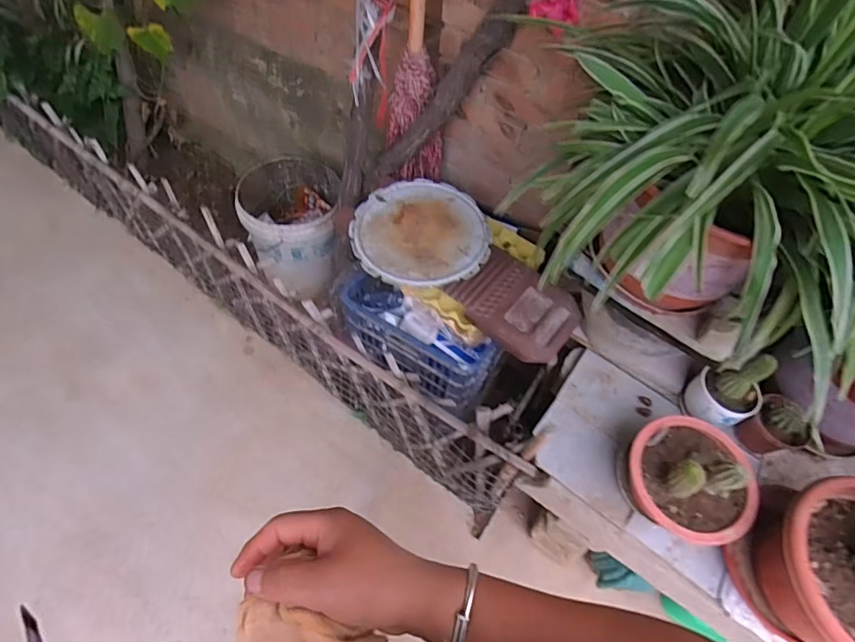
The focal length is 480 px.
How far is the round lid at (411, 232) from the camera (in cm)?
106.8
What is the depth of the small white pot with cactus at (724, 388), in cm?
88.9
